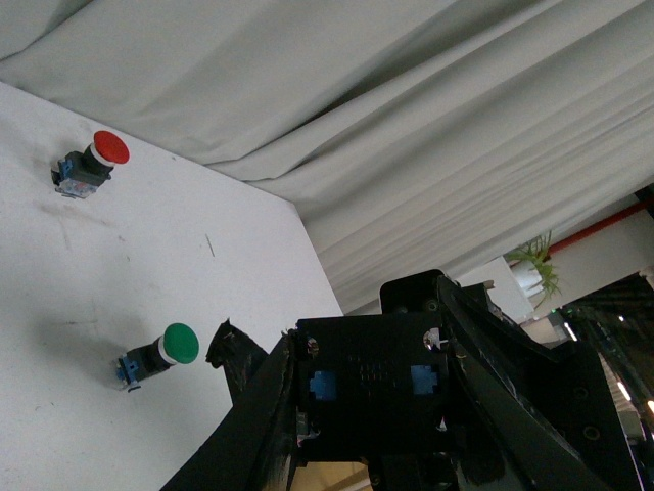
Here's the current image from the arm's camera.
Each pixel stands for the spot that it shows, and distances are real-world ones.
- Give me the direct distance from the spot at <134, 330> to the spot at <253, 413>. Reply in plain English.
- Straight line: 393 mm.
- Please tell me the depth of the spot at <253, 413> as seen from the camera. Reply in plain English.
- Somewhere near 71 mm.
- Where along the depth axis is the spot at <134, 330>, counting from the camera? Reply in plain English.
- Roughly 415 mm.
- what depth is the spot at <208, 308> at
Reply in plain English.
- About 536 mm from the camera.
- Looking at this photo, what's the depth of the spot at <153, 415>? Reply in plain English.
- That's 383 mm.
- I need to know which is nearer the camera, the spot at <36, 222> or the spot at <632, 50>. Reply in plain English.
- That would be the spot at <36, 222>.
